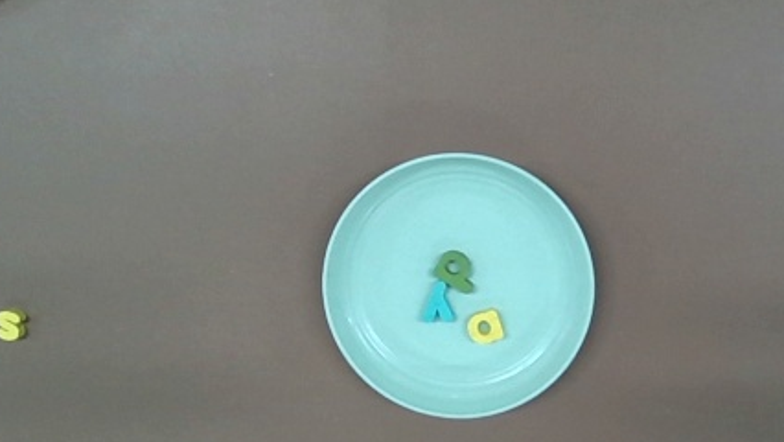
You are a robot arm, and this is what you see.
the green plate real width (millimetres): 200
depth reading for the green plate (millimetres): 547
